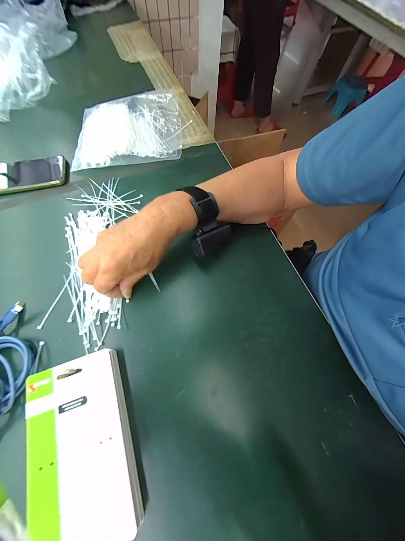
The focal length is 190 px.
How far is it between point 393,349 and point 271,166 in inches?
10.92

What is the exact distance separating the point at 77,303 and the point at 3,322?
91 millimetres

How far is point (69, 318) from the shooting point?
271 millimetres

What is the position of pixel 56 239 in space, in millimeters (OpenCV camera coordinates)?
(-254, -53, 323)

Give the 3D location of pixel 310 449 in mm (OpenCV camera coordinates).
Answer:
(132, 218, 227)

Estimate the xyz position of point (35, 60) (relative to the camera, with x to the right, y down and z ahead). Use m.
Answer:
(-0.376, -0.473, 0.419)

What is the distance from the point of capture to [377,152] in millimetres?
194

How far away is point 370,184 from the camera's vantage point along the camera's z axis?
0.210 meters

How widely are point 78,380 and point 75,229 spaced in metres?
0.238

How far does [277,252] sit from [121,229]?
0.253 m

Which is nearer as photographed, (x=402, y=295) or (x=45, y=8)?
(x=402, y=295)

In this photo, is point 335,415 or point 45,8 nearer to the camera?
point 335,415

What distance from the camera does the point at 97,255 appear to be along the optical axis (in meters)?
0.227

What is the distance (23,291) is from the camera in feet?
0.968

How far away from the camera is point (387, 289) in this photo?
183mm

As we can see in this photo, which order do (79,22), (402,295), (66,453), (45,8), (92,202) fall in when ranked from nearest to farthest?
(402,295)
(66,453)
(92,202)
(45,8)
(79,22)

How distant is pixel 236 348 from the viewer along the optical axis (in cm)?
26.9

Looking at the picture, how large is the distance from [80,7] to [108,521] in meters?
1.339

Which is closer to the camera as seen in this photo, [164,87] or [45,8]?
[164,87]

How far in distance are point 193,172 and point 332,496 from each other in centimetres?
53.1

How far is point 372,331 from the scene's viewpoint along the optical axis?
20.8cm

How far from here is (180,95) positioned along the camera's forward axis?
1.623ft

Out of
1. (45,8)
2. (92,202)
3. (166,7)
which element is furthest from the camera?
(166,7)
